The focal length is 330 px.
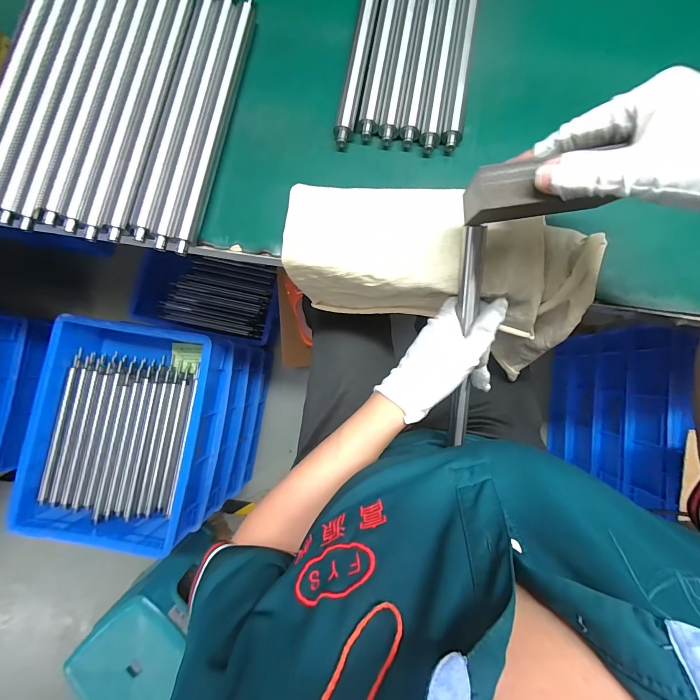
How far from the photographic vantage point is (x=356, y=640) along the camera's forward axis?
0.536 feet

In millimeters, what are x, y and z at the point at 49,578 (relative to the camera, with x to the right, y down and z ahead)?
(-926, 707, 1112)

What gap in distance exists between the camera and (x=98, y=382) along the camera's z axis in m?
0.671

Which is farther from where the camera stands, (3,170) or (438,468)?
(3,170)

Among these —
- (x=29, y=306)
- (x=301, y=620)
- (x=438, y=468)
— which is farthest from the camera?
(x=29, y=306)

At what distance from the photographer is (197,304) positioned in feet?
3.257

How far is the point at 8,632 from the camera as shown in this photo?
3.265 feet

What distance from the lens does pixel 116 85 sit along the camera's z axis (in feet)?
1.047

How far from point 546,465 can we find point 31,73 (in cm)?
55.8

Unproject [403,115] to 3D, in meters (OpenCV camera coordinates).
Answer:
(0.051, -0.219, 0.303)

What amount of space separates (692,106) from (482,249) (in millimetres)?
135

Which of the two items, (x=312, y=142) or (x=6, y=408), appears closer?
(x=312, y=142)

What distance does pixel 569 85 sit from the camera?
0.427m

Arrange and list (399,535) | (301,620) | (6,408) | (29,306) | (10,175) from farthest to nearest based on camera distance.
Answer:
(29,306), (6,408), (10,175), (399,535), (301,620)

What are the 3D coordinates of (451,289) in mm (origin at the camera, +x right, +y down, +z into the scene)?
(94, -56, 300)

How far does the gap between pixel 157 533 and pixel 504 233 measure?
2.547 feet

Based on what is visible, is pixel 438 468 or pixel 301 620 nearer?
pixel 301 620

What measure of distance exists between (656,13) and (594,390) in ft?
2.273

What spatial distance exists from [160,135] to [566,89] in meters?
0.511

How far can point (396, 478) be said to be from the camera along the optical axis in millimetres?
236

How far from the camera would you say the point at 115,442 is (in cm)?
67.1

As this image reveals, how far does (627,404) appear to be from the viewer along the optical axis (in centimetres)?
68.5

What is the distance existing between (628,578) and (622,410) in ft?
2.336
